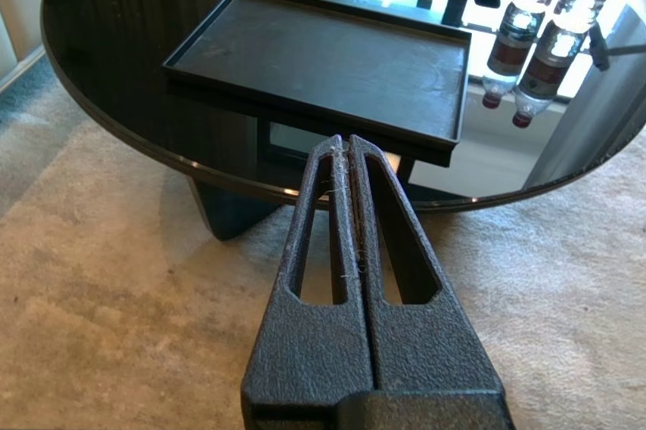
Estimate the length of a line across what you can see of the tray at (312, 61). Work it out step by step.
Physical size ≈ 36.9 cm
Edges: (193, 31), (464, 101)
Size in pixels = √((464 - 193)² + (101 - 31)²) = 280 px
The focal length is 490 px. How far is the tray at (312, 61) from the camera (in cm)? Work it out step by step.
Depth = focal length · physical size / size in pixels = 490 · 36.9 / 280 = 64.6 cm
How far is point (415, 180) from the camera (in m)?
0.520
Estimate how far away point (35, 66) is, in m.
1.314
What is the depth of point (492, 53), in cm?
70.5
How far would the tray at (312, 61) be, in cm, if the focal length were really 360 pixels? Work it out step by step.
Depth = focal length · physical size / size in pixels = 360 · 36.9 / 280 = 47.4 cm
